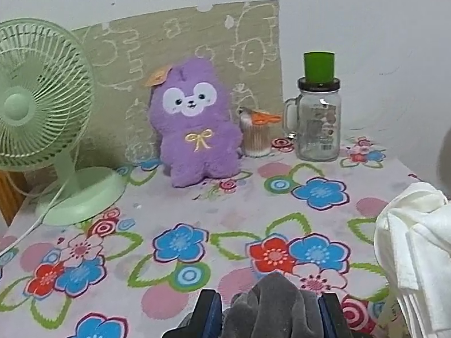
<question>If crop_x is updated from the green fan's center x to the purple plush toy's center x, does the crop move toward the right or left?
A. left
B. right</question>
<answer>B. right</answer>
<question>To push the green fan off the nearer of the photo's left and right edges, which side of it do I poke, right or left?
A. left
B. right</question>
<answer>B. right</answer>
